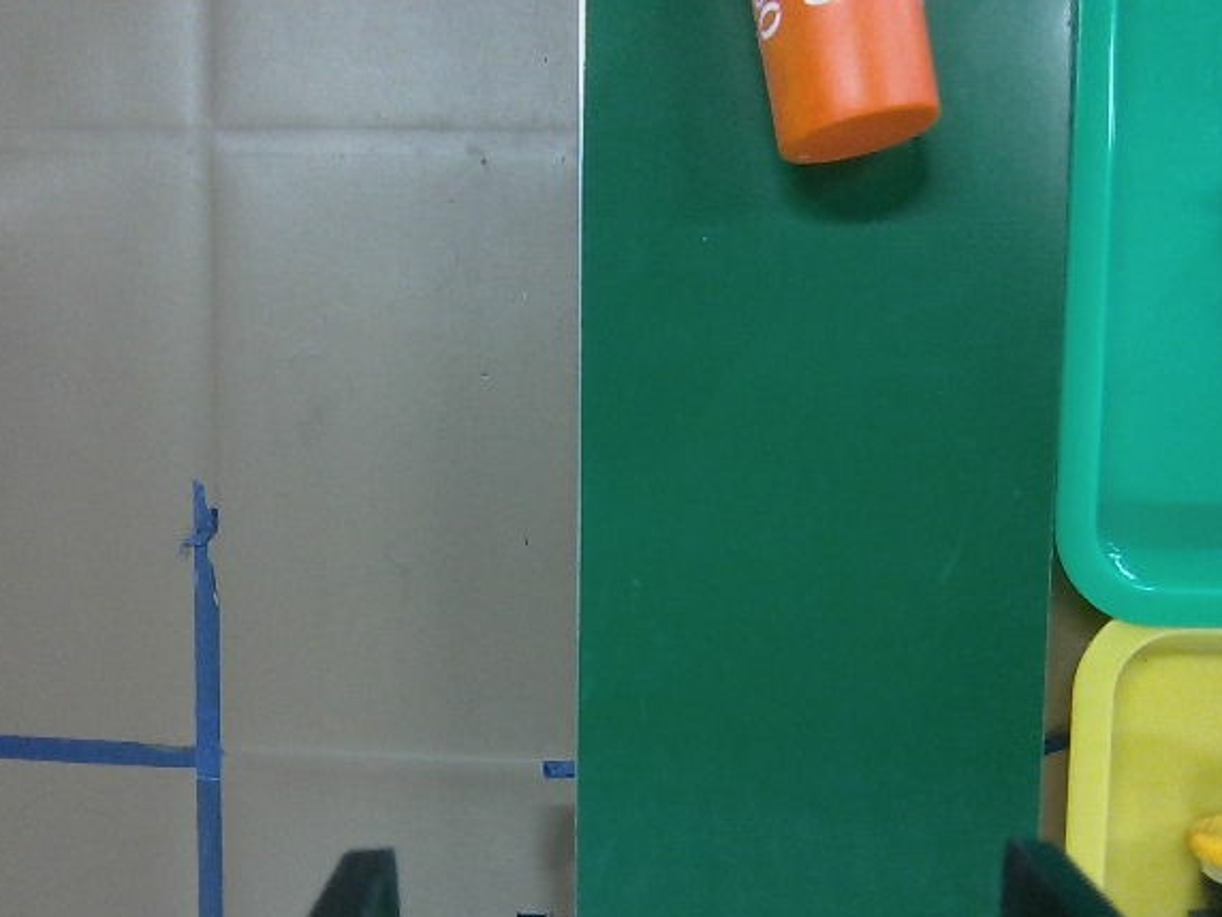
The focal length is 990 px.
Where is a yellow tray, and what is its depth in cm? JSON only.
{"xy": [1184, 712], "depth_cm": 37.7}
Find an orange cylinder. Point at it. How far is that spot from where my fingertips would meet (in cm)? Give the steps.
Where the fingertips would meet: at (696, 875), depth: about 16.0 cm
Orange cylinder: at (847, 60), depth: about 27.0 cm
Ahead = object depth - fingertip depth = 27.0 - 16.0 = 11.0 cm
Right of the fingertips: about 4.9 cm
Down from the fingertips: about -18.1 cm
Straight-line distance = sqrt(ahead^2 + right^2 + down^2) = sqrt(11.0^2 + 4.9^2 + (-18.1)^2) = 21.7 cm
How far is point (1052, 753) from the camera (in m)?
0.384
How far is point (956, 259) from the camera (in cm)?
30.0
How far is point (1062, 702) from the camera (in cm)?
38.2
